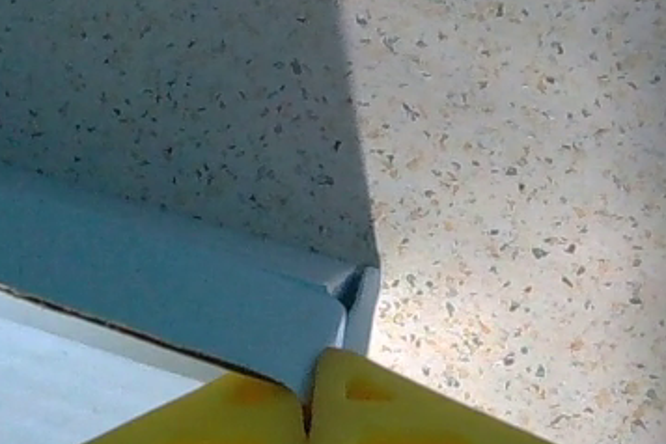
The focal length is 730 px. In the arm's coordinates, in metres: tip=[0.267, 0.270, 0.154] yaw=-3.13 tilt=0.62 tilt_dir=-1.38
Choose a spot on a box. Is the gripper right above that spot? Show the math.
Box: pixel (36, 269)
Spot straight below the gripper: (364, 298)
Offset right in the picture ≈ -0.039 m
Offset up in the picture ≈ 0.015 m
Picture right, in the arm's axes = (cos(yaw), sin(yaw)) = (cos(-3.13), sin(-3.13)) = (-1.000, -0.012)
Picture up, in the arm's axes = (-sin(yaw), cos(yaw)) = (0.012, -1.000)
Move = offset right * picture right + offset up * picture up = -0.039 * (-1.000, -0.012) + 0.015 * (0.012, -1.000) = (0.039, -0.015) m
New position = tip + move = (0.267, 0.270) + (0.039, -0.015) = (0.306, 0.255) m
Length of the move = sqrt(0.039^2 + (-0.015)^2) = 0.042 m
Lined up (within 0.02 m)? 0.042 >= 0.02, so no
